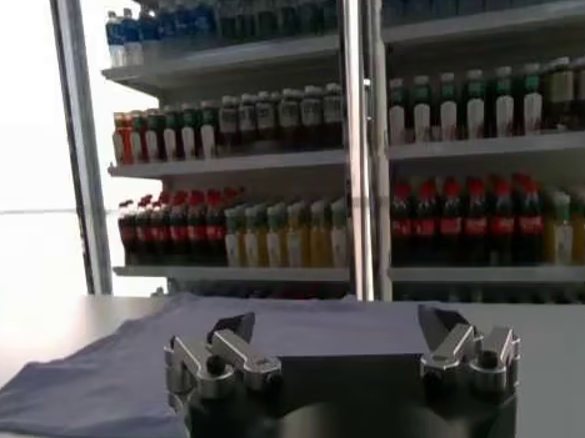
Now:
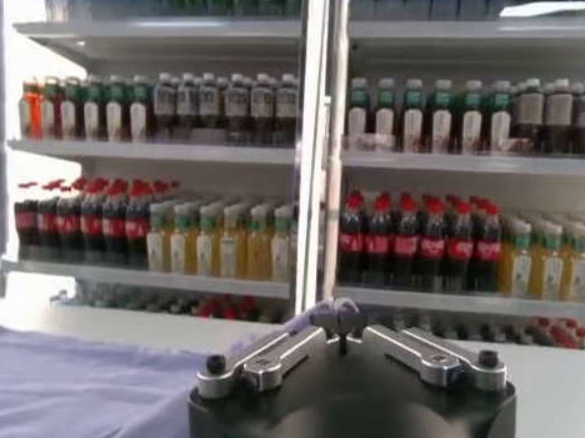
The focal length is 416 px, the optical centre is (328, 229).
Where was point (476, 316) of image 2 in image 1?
[526, 285]
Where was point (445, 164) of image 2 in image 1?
[481, 148]
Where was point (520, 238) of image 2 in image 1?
[560, 210]
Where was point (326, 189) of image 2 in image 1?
[375, 181]
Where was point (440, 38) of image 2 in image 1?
[467, 31]
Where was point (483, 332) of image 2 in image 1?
[534, 300]
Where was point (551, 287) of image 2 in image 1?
out of view
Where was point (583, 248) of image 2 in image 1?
out of view
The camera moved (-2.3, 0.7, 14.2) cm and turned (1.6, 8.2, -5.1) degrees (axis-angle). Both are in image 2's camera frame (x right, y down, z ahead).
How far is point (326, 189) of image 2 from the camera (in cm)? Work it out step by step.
In image 1: (375, 181)
Lens distortion: small
Corrected for the turn = (375, 181) rotated by (-1.6, -8.2, 5.1) degrees = (319, 195)
Parallax in x = 319 - 326 = -7 px, too small to triangulate
Estimated depth ~ 102.6 cm
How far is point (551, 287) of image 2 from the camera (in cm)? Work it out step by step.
In image 1: out of view, so can't triangulate
Estimated depth ~ 102.2 cm
